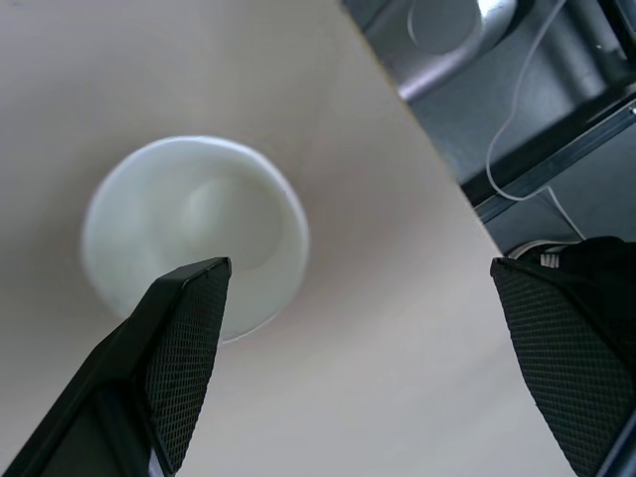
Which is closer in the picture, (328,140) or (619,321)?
(619,321)

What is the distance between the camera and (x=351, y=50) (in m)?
0.20

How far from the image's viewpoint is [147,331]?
64 millimetres

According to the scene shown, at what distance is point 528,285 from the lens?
0.09 m

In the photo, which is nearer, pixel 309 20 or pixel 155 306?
pixel 155 306

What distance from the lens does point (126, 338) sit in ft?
0.21

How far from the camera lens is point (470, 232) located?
22.7 cm

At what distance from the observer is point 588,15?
92.6cm

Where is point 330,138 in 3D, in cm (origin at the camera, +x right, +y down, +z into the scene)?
(0.7, -5.4, 20.9)

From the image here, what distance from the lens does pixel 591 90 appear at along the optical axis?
97.5cm

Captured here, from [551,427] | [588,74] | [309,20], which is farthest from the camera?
[588,74]

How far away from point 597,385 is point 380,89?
178 mm

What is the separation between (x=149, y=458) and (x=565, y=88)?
1185 millimetres

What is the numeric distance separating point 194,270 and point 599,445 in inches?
3.22

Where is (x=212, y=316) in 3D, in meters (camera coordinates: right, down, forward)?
(-0.024, 0.018, 0.091)

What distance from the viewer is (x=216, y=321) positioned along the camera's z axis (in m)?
0.10

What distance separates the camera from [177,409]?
0.228 feet

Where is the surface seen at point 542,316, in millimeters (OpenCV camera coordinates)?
(46, 16, 80)

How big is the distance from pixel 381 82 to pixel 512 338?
0.513 ft

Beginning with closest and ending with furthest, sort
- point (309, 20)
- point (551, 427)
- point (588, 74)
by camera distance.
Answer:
point (551, 427)
point (309, 20)
point (588, 74)

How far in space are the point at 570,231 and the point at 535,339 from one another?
1.17 m

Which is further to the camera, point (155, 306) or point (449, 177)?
point (449, 177)

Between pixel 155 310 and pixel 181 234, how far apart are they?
121mm
